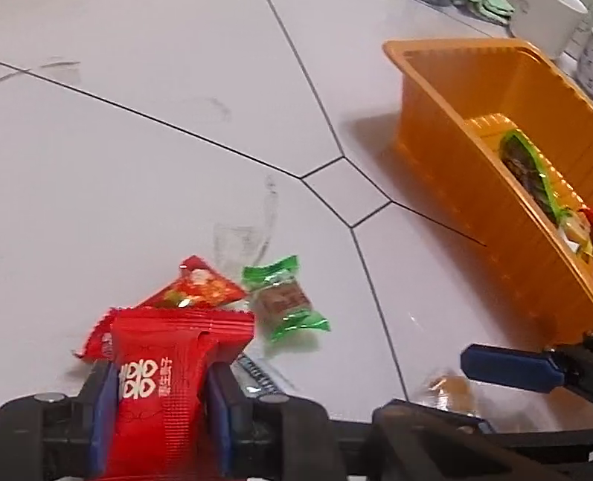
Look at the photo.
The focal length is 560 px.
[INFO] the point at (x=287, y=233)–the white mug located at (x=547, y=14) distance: 49.2 cm
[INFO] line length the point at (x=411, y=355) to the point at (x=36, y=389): 19.0 cm
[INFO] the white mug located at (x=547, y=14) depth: 58.3 cm
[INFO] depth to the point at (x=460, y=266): 34.6 cm
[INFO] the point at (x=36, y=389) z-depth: 21.3 cm
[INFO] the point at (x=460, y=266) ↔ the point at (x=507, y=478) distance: 28.3 cm
